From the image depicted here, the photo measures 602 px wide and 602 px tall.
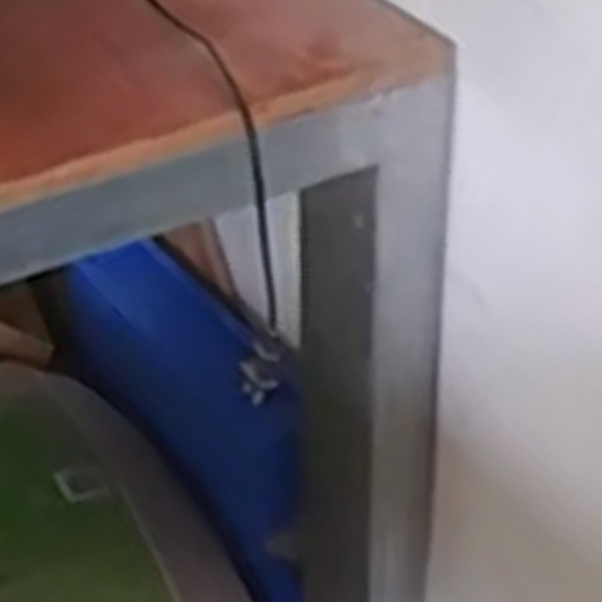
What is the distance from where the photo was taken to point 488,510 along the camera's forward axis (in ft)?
3.67

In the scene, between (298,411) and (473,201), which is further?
(298,411)

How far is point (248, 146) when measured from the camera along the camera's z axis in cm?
87.8

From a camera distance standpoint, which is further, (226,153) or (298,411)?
(298,411)

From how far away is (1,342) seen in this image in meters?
1.47

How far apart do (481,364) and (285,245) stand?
0.547ft

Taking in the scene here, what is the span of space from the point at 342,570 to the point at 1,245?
1.600ft

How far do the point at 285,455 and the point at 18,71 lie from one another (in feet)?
1.24

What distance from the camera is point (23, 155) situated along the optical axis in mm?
821

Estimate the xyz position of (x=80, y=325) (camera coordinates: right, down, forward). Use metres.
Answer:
(-0.212, 0.023, 1.475)

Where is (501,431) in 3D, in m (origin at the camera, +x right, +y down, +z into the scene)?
(0.136, 0.089, 1.067)

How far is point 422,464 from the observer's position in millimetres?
1105

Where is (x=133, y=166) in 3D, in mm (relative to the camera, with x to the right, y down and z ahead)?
(-91, -73, 837)

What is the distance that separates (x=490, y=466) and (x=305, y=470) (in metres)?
0.14

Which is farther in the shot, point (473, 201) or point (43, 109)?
point (473, 201)

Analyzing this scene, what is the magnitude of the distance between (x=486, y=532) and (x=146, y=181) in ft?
1.41

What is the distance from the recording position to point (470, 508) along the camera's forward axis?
1.12 m

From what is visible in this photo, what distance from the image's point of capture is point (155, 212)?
0.86 meters

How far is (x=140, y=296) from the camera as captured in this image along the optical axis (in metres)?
1.41

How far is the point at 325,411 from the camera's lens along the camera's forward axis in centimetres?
109.6

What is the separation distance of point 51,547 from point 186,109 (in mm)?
469

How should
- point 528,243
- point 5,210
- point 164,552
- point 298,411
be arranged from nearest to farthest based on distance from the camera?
point 5,210, point 528,243, point 298,411, point 164,552

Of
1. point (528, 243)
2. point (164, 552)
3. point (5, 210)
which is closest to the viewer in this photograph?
point (5, 210)
